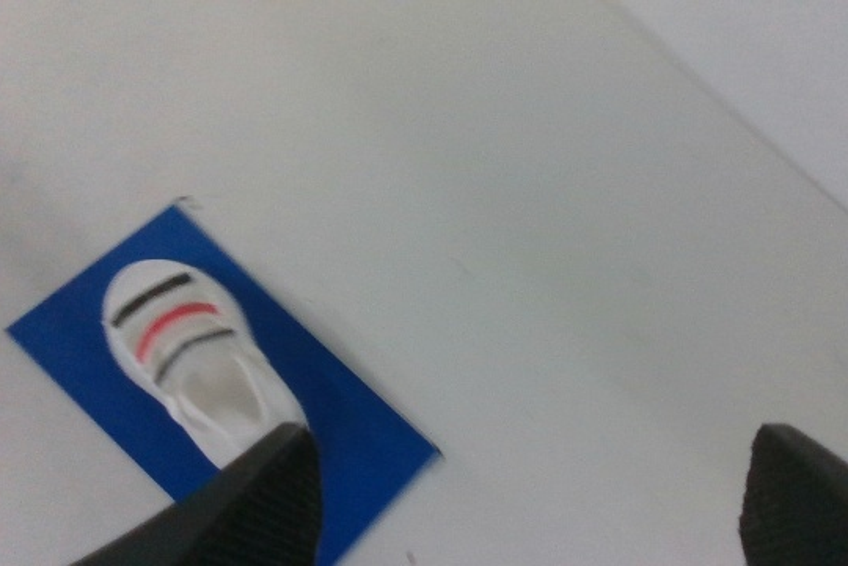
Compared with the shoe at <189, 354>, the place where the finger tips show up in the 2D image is lower.
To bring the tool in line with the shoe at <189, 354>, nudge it left.
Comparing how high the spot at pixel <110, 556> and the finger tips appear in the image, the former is lower.
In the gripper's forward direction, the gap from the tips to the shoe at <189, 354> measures 19.3cm.
